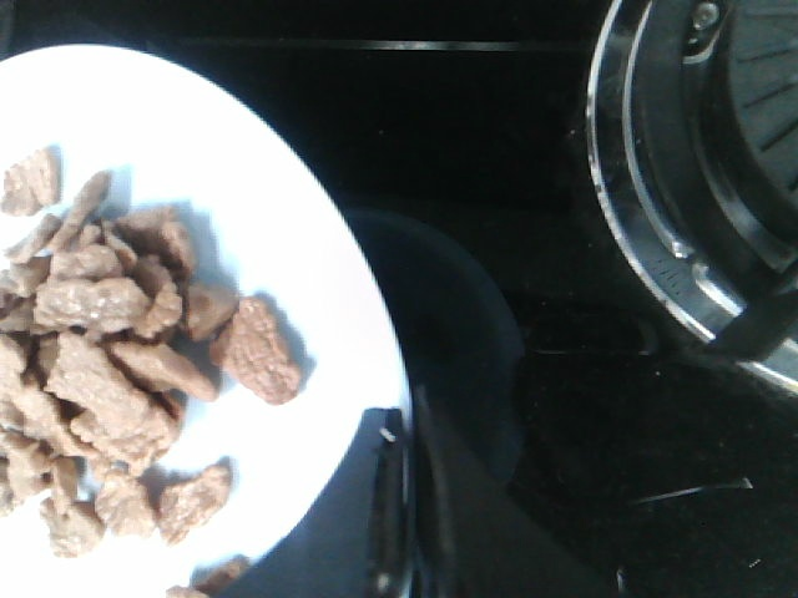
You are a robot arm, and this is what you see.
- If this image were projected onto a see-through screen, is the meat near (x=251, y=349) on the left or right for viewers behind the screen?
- right
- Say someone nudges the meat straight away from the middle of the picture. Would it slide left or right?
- left
